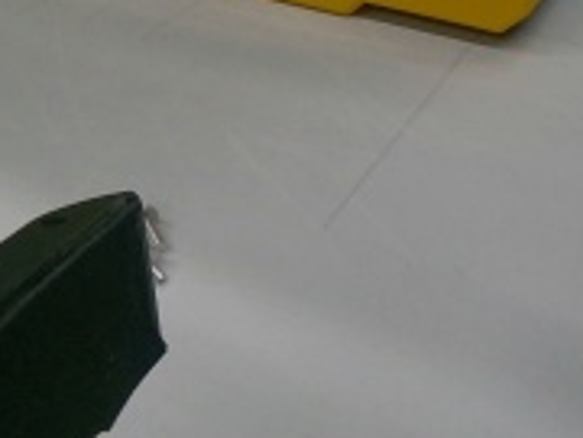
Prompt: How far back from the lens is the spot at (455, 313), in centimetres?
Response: 17.7 centimetres

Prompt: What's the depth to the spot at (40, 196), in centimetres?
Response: 22.8 centimetres

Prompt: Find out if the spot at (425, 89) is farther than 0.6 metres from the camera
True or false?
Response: false

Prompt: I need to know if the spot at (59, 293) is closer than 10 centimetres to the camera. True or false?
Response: true

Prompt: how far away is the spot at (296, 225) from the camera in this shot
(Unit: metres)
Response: 0.207 metres

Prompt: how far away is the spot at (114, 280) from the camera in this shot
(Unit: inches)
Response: 3.1 inches

